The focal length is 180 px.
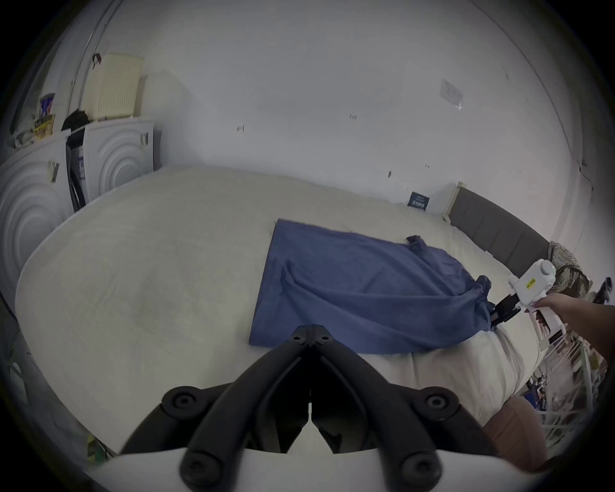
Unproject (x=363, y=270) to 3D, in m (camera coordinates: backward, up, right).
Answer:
(-0.387, -0.053, 0.122)

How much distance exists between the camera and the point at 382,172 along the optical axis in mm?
1070

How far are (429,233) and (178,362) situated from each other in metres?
0.940

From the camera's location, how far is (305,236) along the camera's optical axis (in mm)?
446

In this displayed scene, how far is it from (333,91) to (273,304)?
1141mm

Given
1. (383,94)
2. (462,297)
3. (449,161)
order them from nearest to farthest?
(462,297) → (383,94) → (449,161)

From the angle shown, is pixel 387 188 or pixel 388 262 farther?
pixel 387 188

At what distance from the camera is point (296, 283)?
31.2 cm

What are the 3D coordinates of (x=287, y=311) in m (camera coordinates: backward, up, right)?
(-0.261, -0.097, -0.030)

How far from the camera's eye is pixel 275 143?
0.968 m

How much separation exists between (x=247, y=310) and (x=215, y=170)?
0.886m

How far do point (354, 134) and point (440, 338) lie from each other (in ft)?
3.592

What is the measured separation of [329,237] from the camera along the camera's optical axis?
474mm

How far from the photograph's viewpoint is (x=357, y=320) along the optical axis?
0.269 metres

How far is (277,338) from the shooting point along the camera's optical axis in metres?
0.219

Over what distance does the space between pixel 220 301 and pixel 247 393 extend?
0.229 metres

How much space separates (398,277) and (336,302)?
19.7 centimetres

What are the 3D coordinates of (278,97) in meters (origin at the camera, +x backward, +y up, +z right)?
(-0.818, 0.861, -0.171)

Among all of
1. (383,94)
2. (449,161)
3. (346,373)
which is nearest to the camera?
(346,373)

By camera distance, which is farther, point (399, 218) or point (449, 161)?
point (449, 161)

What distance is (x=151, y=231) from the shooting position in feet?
1.069

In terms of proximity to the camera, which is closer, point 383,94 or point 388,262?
point 388,262

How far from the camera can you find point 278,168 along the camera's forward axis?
3.448 ft
